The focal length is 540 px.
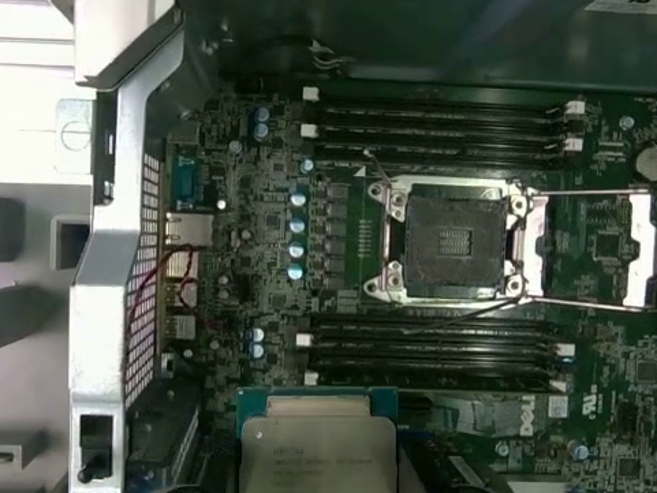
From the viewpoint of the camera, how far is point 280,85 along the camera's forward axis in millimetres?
312

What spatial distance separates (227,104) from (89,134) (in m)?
0.147

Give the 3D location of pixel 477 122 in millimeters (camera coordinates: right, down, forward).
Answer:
(86, -72, 320)

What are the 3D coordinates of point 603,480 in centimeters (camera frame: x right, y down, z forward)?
(16.5, 14.1, 33.5)

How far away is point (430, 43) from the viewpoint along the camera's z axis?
0.848 ft

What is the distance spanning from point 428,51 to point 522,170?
0.325 feet

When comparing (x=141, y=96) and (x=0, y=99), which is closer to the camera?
(x=141, y=96)

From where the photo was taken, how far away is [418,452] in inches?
5.29

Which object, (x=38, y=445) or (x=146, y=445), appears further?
(x=38, y=445)

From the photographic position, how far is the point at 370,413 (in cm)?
14.9

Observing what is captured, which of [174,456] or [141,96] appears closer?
[141,96]

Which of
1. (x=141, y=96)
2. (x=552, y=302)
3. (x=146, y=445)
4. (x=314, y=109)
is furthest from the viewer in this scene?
(x=552, y=302)

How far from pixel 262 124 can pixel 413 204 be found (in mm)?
97

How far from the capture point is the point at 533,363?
32.4 centimetres

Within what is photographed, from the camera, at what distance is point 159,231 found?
0.271 metres

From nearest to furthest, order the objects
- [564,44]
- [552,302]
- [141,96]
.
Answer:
[141,96], [564,44], [552,302]

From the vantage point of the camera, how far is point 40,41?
0.311 meters

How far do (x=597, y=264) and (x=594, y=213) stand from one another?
3.0 cm

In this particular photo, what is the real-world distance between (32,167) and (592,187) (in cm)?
33.5

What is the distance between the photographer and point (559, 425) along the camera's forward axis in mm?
332

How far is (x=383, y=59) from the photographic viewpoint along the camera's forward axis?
0.284 metres

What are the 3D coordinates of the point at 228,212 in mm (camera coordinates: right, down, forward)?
(-58, -20, 310)

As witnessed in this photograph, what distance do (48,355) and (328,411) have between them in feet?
0.773
